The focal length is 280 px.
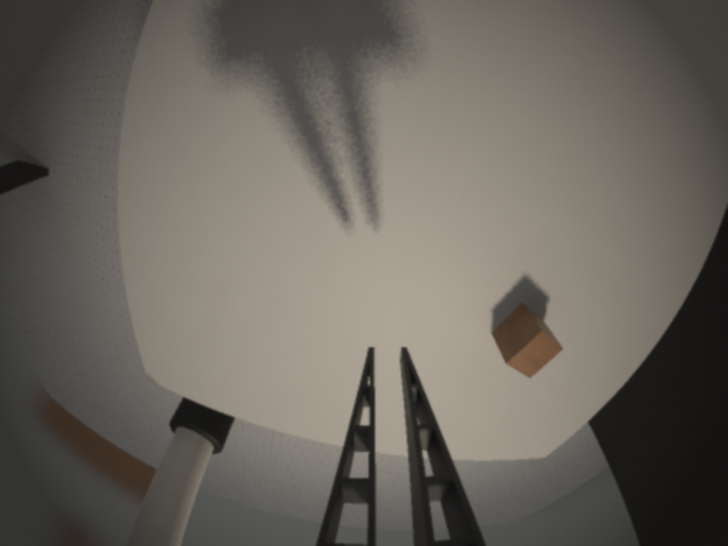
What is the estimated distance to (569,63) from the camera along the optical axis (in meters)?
0.121

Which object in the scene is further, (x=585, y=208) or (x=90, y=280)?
(x=90, y=280)

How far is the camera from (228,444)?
1.846 m

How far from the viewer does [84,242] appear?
1048 mm

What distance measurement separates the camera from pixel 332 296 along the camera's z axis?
0.211 metres

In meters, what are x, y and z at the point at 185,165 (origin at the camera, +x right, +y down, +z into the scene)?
(-0.128, -0.077, 0.166)

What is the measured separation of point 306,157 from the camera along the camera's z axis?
165 mm

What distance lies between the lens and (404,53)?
133 millimetres

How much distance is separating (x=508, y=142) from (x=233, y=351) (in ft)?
0.932

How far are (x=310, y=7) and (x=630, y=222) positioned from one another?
0.970 feet

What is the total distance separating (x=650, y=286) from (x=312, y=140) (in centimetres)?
35.8

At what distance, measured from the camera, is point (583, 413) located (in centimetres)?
29.7

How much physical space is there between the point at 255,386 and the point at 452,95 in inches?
12.08

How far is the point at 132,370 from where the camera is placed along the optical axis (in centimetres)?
151.2

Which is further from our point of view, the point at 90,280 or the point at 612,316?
the point at 90,280

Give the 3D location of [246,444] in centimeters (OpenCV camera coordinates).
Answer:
(-91.0, 132.9, 180.4)

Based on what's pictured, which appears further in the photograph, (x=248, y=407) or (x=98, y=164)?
(x=98, y=164)

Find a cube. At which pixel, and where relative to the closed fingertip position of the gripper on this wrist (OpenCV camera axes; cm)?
[525,341], offset (10.8, 0.9, 3.8)
